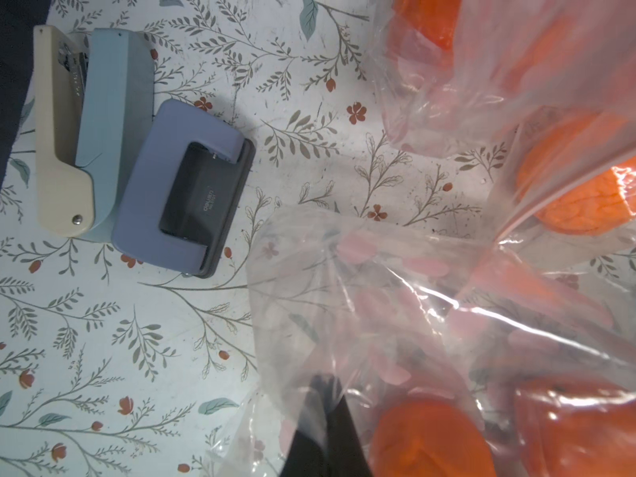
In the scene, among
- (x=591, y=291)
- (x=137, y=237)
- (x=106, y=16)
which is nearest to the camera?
(x=137, y=237)

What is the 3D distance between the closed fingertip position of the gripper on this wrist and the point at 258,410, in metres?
0.13

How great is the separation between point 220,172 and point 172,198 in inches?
1.55

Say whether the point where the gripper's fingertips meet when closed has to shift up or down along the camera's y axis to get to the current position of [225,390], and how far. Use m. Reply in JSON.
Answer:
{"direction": "down", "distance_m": 0.055}

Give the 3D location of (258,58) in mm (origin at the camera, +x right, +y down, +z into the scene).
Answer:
(-50, -141, 226)

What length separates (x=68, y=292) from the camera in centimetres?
21.4

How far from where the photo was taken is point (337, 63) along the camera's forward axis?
0.726 feet

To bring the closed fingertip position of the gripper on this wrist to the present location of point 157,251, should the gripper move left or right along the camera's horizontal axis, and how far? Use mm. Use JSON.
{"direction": "left", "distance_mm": 103}

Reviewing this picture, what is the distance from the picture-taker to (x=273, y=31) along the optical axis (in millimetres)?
228

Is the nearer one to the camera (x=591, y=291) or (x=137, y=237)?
(x=137, y=237)

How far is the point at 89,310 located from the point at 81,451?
96mm

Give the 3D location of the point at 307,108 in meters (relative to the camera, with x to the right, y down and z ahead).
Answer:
(-0.009, -0.099, 0.219)

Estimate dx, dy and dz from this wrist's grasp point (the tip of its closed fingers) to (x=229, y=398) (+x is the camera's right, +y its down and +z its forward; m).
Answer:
(-0.067, 0.060, 0.103)

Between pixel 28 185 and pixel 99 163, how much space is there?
99mm

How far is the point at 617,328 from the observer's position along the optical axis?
0.18 meters

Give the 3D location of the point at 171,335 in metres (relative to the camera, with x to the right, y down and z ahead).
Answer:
(-0.111, 0.069, 0.206)

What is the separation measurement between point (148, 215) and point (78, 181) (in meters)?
0.06

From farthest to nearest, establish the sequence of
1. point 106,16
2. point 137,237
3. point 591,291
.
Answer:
point 106,16, point 591,291, point 137,237

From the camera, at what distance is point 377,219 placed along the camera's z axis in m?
0.20

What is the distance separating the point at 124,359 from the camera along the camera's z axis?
206mm

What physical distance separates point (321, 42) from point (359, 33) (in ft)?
0.11

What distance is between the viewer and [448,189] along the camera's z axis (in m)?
0.20

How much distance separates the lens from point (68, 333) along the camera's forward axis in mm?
211

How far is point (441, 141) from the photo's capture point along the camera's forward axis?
0.684ft

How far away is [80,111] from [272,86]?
0.15 m

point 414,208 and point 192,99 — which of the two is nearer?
point 414,208
